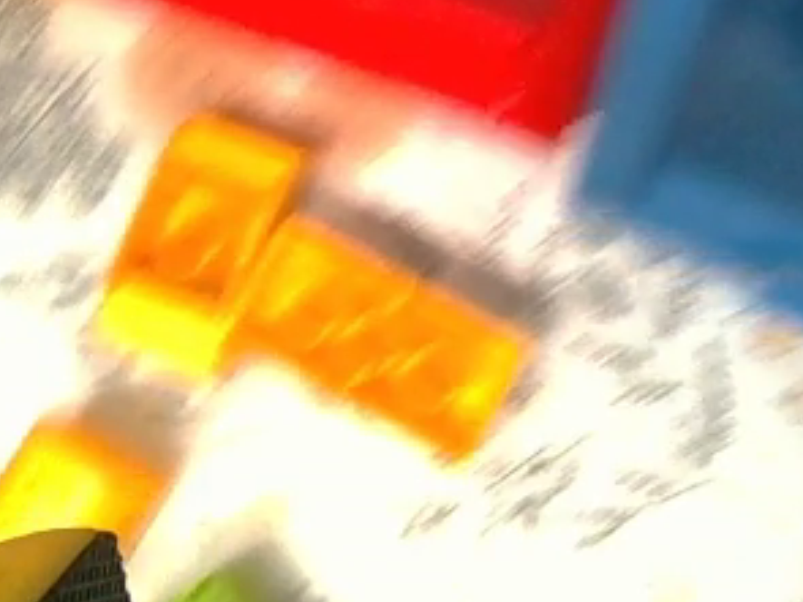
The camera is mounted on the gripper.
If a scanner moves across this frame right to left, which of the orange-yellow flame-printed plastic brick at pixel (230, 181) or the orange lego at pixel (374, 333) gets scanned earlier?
the orange lego
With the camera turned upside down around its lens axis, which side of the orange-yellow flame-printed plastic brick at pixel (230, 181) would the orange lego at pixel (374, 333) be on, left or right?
left
